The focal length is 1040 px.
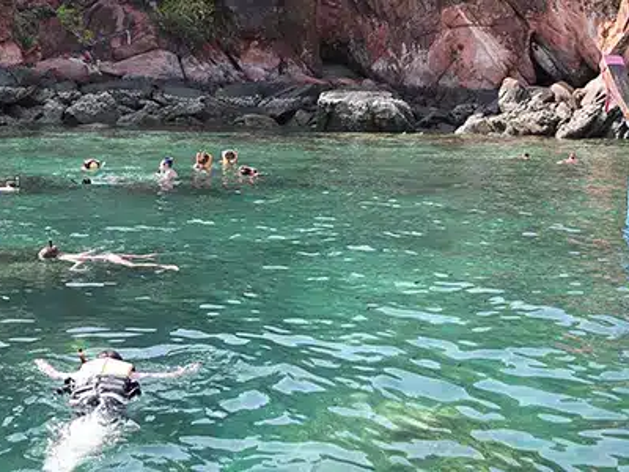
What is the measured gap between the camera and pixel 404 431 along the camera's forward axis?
7706 mm

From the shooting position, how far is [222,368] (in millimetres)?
9147

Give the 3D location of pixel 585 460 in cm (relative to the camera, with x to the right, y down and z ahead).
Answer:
(185, 154, 722)

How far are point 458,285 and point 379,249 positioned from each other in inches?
106

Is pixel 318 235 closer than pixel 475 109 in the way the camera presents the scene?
Yes

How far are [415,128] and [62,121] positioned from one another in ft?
50.4

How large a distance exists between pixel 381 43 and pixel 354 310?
46038mm

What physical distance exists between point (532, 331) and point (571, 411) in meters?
2.46

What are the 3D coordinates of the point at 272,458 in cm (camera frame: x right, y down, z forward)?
(-29, 154, 717)

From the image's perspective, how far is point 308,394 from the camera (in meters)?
8.55

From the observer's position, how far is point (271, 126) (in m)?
45.2

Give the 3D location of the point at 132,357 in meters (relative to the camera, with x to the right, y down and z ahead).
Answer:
(-1.65, 1.11, 9.34)

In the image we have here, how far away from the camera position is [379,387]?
8.71m

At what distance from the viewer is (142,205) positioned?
775 inches

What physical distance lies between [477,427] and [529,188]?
16.7 metres

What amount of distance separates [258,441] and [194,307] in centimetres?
404

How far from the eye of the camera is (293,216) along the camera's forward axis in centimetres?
1871

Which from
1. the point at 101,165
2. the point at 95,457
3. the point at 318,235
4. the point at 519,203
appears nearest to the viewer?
the point at 95,457

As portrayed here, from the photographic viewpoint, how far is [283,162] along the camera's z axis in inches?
1163

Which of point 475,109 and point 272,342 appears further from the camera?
point 475,109

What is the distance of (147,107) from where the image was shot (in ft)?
153

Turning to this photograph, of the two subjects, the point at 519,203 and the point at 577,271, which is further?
the point at 519,203

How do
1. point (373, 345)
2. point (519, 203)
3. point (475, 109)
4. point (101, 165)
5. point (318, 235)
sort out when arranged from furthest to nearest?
point (475, 109) → point (101, 165) → point (519, 203) → point (318, 235) → point (373, 345)
